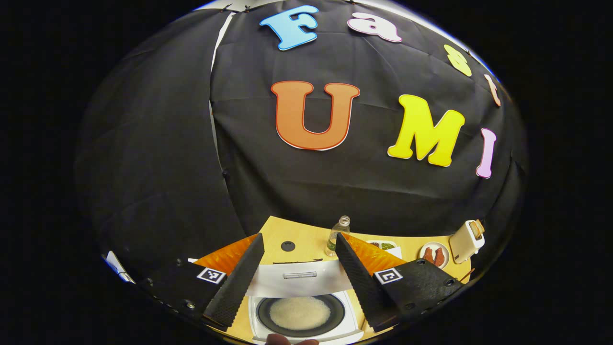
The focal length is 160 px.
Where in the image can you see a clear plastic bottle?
(342, 227)

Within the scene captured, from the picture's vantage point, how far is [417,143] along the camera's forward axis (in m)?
0.443

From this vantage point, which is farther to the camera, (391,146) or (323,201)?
(323,201)

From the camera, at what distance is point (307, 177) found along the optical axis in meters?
0.590

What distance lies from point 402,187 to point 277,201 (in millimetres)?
547

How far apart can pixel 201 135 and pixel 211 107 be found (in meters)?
0.148

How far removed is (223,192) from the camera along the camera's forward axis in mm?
638

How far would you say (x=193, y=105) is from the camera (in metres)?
0.405

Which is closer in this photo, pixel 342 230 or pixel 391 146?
pixel 342 230

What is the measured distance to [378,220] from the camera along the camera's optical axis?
2.071ft

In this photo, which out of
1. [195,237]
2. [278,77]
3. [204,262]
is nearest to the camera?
[204,262]

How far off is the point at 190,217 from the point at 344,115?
2.510 feet

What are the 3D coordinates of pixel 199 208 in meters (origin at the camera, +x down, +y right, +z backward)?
(0.167, -0.462, -0.532)

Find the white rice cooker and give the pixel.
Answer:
[302, 311]

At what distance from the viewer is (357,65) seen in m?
0.374

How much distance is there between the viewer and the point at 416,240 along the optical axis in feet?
1.576

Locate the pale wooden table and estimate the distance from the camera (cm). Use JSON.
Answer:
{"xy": [306, 239], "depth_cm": 52.5}

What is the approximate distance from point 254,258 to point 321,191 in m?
0.508

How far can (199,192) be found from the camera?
0.529 meters

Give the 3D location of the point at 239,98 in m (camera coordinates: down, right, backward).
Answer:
(-0.336, -0.261, -0.488)
